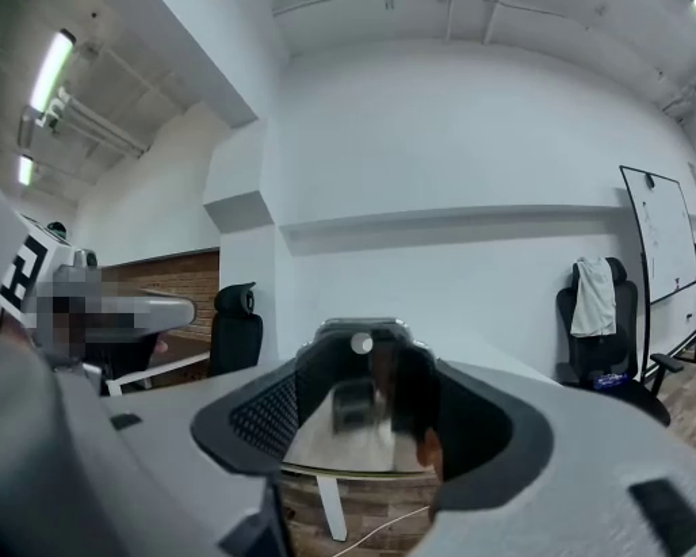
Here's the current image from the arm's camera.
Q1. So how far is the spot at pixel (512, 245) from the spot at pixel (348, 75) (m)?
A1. ~1.596 m

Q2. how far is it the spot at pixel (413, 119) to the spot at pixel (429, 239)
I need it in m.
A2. ~0.718 m

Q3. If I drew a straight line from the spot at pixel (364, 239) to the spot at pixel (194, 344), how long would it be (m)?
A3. ~1.458 m

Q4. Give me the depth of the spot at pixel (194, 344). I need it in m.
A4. ~1.328 m

